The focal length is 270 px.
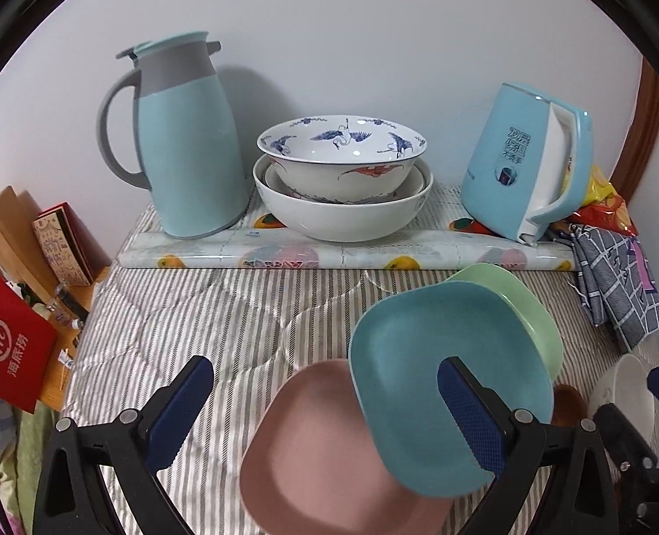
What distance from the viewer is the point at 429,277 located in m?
0.272

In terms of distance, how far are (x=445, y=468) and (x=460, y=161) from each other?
16.67 inches

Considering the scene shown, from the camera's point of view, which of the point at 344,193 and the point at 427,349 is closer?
the point at 427,349

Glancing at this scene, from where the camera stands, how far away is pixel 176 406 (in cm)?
7.1

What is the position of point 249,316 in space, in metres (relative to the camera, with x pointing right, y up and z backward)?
(-0.074, -0.045, -0.241)

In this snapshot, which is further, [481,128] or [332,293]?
[481,128]

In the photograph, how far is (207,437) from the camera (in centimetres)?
16.6

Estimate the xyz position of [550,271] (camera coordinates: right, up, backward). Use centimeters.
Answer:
(30.5, -0.1, -28.2)

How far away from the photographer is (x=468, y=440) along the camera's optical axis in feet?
0.239

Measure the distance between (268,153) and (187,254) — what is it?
137 mm

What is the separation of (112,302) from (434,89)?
50.5 cm

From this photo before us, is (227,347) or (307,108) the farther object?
(307,108)

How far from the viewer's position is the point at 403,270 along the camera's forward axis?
27.5 cm

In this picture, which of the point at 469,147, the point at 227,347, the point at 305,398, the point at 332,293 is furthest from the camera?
the point at 469,147

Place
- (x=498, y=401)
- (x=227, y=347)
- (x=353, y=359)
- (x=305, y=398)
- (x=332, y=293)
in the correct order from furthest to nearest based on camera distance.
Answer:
(x=332, y=293)
(x=227, y=347)
(x=305, y=398)
(x=353, y=359)
(x=498, y=401)

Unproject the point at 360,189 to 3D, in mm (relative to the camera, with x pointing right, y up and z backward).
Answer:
(28, 69, -233)

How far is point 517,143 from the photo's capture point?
235 millimetres

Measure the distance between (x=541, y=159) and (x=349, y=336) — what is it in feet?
0.962

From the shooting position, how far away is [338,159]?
34.4cm

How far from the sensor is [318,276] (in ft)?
0.886

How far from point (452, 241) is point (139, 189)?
19.98 inches

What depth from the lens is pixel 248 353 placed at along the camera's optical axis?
21.6 centimetres

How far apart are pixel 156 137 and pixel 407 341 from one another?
0.970 ft
